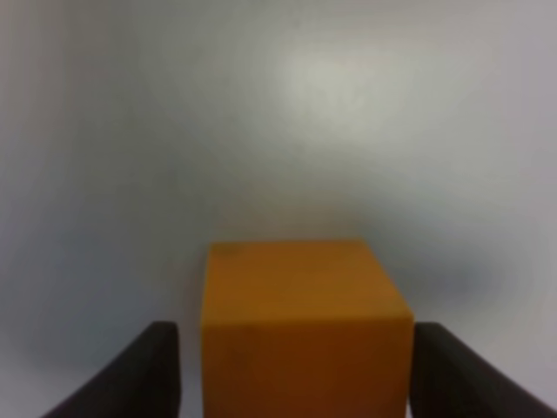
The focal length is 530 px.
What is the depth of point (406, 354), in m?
0.111
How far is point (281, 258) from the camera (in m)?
0.138
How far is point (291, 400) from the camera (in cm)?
10.9
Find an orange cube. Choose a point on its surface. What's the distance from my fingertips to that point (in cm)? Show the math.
Where the fingertips would meet: at (297, 341), depth ~ 12.4 cm
Orange cube: at (308, 324), depth ~ 10.6 cm
Forward = object depth - fingertip depth = 10.6 - 12.4 = -1.8 cm
Right of the fingertips ~ 0.2 cm
Down from the fingertips ~ -0.8 cm
Distance = sqrt(forward**2 + right**2 + down**2) = sqrt((-1.8)**2 + 0.2**2 + (-0.8)**2) = 2.0 cm
